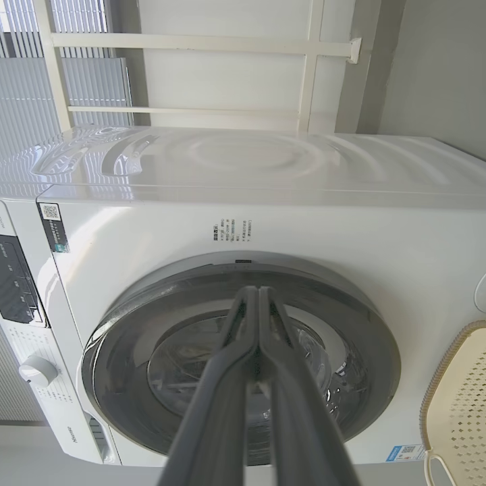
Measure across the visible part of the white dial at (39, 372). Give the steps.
Actual span ≈ 5.1 cm
Endpoints: (26, 359), (49, 383)
Span in the image = √((49 - 26)² + (383 - 359)²) = 33 px
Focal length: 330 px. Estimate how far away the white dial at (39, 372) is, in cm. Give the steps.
Depth = focal length × actual span / span in the image = 330 × 5.1 / 33 = 51.0 cm
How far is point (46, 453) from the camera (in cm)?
166.2
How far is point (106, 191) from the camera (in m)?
0.390
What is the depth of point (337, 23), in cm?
99.7
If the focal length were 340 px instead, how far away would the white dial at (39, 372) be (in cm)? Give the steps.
Depth = focal length × actual span / span in the image = 340 × 5.1 / 33 = 52.5 cm
